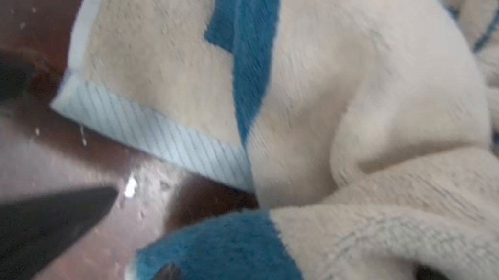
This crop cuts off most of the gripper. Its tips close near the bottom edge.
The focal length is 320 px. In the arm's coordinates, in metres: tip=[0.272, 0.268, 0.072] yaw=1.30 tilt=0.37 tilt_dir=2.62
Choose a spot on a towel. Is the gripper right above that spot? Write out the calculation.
Towel: pixel (366, 24)
Spot straight below the gripper: (291, 279)
Offset right in the picture ≈ 0.024 m
Offset up in the picture ≈ 0.069 m
Picture right, in the arm's axes = (cos(yaw), sin(yaw)) = (cos(1.30), sin(1.30)) = (0.267, 0.964)
Picture up, in the arm's axes = (-sin(yaw), cos(yaw)) = (-0.964, 0.267)
Move = offset right × picture right + offset up × picture up = 0.024 × (0.267, 0.964) + 0.069 × (-0.964, 0.267) = (-0.060, 0.042) m
Goal = tip + move = (0.272, 0.268) + (-0.060, 0.042) = (0.212, 0.310) m
Length of the move = √((-0.060)² + 0.042²) = 0.073 m
Lined up (within 0.02 m)? 0.073 ≥ 0.02, so no
